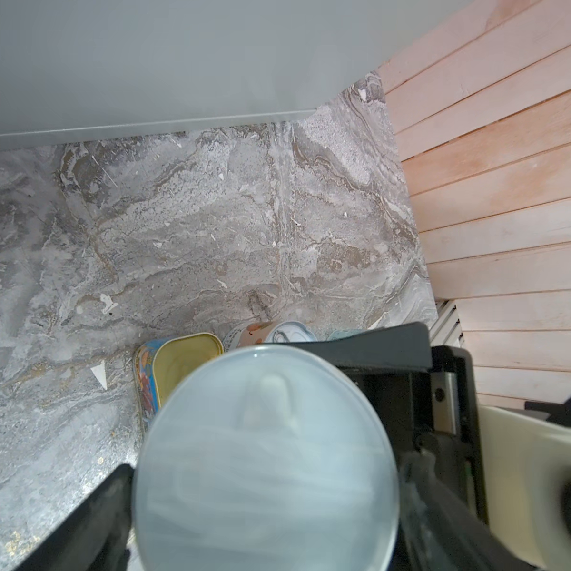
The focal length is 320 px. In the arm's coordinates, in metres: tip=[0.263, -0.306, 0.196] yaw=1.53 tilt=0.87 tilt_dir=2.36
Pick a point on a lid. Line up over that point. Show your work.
Lid: at (267, 486)
Spot straight below the gripper: (263, 480)
Error right in the picture ≈ -0.002 m
Error up in the picture ≈ 0.000 m
Picture right, in the arm's axes = (cos(yaw), sin(yaw)) = (cos(1.53), sin(1.53)) = (0.041, 0.999)
Picture up, in the arm's axes = (-sin(yaw), cos(yaw)) = (-0.999, 0.041)
Move = error right × picture right + error up × picture up = -0.002 × (0.041, 0.999) + 0.000 × (-0.999, 0.041) = (0.000, -0.002) m
Target = tip + move = (0.263, -0.306) + (0.000, -0.002) = (0.263, -0.308) m
Length of the move = √(0.000² + (-0.002)²) = 0.002 m
Lined up before the move (within 0.02 m)? 0.002 < 0.02, so yes
